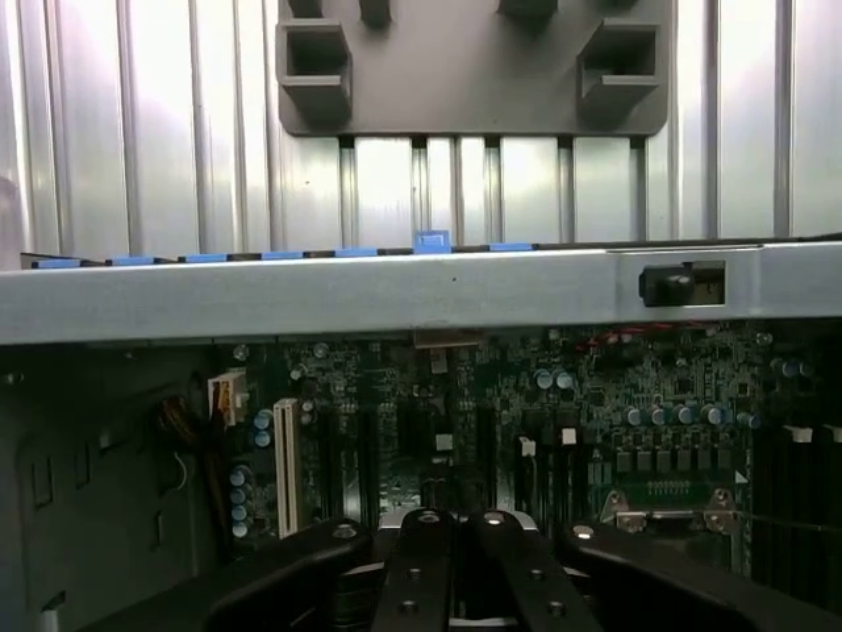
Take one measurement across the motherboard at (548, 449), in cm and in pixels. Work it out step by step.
Actual span ≈ 27.9 cm
Opposite edges: (229, 454), (751, 447)
Apparent span = √((751 - 229)² + (454 - 447)²) = 522 px
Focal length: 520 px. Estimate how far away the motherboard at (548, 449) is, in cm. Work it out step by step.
Distance from the camera = focal length × actual span / apparent span = 520 × 27.9 / 522 = 27.8 cm
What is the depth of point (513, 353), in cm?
27.3
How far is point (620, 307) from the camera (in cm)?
11.9
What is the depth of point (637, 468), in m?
0.273
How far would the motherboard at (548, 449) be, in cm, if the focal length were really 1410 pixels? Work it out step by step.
Distance from the camera = focal length × actual span / apparent span = 1410 × 27.9 / 522 = 75.4 cm
